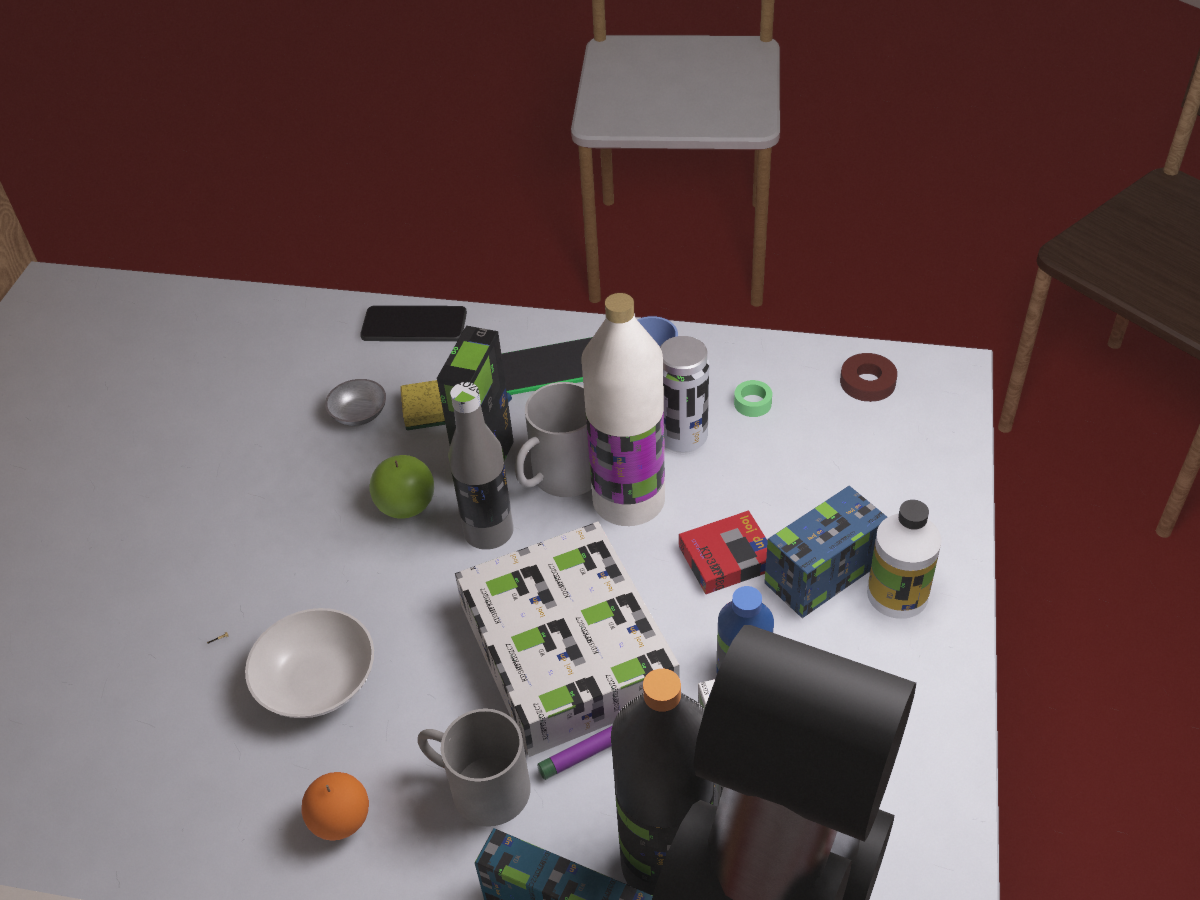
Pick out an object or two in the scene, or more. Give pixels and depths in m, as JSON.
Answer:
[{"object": "box", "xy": [725, 551], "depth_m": 1.481}, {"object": "marker", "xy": [575, 754], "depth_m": 1.323}]

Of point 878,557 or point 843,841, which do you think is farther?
point 878,557

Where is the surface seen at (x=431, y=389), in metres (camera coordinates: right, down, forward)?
(-0.218, -0.078, 1.686)

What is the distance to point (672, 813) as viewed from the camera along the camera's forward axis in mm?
1098

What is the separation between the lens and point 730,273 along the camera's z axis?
3119mm

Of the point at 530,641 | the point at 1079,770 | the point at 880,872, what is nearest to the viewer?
the point at 880,872

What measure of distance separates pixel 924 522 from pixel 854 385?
0.35m

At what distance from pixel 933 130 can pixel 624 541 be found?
2341 mm

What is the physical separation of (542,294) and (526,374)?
140.5 cm

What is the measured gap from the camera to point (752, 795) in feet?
2.56

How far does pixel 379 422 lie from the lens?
168.5 centimetres

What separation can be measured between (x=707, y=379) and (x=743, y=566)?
0.23 meters

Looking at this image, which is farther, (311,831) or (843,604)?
(843,604)

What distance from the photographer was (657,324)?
1.67m

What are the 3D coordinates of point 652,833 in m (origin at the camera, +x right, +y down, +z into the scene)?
(0.045, 0.332, 1.127)

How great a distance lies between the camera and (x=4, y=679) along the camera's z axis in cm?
144.0

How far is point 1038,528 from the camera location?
2.55m

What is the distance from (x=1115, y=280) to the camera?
2.34 meters
